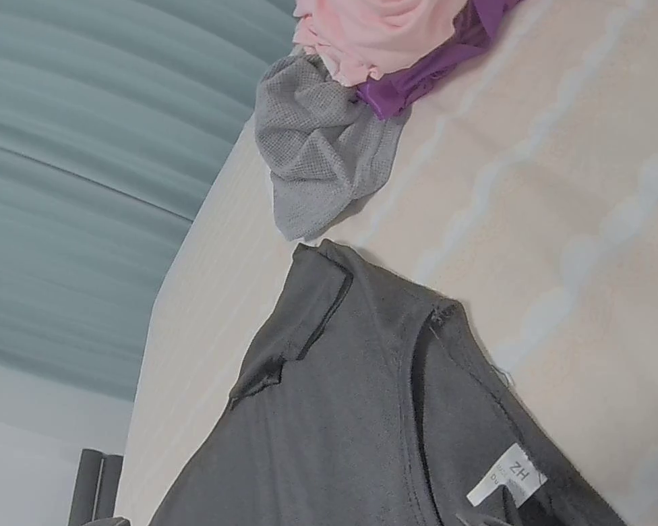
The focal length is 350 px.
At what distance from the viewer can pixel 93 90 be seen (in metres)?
1.12

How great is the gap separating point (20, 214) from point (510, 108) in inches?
74.29

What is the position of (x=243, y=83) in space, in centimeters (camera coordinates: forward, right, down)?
(124.4, -29.3, -67.4)

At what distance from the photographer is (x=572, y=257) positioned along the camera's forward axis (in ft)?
0.46

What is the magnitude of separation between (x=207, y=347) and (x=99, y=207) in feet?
4.21

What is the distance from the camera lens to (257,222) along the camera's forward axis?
549 mm

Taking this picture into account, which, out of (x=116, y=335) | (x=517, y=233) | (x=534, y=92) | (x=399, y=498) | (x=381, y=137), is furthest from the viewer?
(x=116, y=335)

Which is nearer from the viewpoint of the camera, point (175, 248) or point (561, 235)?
point (561, 235)

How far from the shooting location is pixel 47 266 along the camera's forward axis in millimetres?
1479

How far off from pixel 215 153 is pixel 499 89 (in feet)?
4.37

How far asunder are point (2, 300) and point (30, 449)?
1.03 meters

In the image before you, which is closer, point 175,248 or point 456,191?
point 456,191

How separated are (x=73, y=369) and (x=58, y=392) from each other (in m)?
0.24

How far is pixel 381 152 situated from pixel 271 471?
0.28m

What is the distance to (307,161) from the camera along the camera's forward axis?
12.24 inches

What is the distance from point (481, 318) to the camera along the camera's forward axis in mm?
166

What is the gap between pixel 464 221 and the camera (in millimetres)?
202

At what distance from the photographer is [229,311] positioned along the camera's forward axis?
486 mm

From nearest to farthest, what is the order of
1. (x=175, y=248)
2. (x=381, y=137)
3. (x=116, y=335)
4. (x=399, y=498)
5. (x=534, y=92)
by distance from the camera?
(x=399, y=498) → (x=534, y=92) → (x=381, y=137) → (x=175, y=248) → (x=116, y=335)

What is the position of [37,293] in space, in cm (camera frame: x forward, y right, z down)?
(154.6, -160.2, 8.7)

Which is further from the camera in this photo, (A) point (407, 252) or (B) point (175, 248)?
(B) point (175, 248)

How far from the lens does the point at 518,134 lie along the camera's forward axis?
7.71 inches

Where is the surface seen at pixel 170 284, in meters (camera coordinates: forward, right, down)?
(1.234, -0.592, 0.065)
